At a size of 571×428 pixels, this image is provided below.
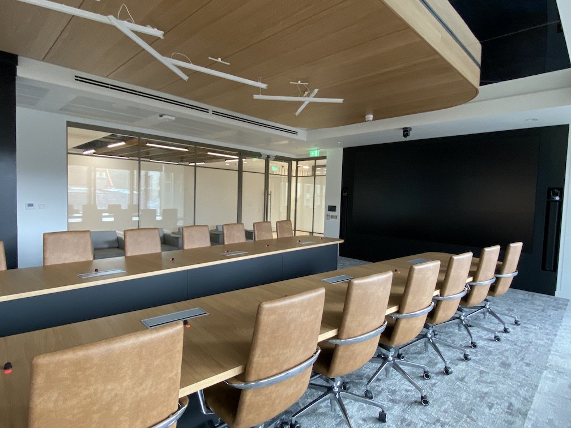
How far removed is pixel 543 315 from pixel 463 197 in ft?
9.20

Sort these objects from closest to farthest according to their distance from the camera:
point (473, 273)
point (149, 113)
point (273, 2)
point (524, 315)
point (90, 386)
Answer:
point (90, 386), point (273, 2), point (473, 273), point (524, 315), point (149, 113)

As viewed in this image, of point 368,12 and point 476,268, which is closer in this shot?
point 368,12

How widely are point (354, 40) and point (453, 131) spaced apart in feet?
15.2

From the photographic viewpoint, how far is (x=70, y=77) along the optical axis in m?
4.27

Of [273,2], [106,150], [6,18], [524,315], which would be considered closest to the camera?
[273,2]

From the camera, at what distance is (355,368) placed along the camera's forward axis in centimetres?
218

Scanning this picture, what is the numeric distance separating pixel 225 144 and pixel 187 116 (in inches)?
127

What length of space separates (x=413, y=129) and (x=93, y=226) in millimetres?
7065

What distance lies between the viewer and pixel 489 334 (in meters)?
3.92

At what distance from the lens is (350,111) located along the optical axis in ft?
17.2

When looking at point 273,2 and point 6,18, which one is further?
point 6,18

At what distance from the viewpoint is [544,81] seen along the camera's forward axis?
432 cm

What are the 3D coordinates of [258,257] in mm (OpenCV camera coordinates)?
(-394, 622, 4484)

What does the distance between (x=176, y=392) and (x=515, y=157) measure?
7.12 meters

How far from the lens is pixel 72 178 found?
6.40m

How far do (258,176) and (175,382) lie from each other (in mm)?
9078

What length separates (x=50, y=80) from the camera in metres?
4.13

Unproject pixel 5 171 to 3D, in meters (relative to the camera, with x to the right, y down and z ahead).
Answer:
(-3.28, -0.49, 3.66)

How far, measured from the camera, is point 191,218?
8.38 meters

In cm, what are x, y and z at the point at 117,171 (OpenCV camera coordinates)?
(-374, -95, 697)

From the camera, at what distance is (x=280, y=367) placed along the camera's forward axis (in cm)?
159

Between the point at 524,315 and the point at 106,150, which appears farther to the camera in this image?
the point at 106,150
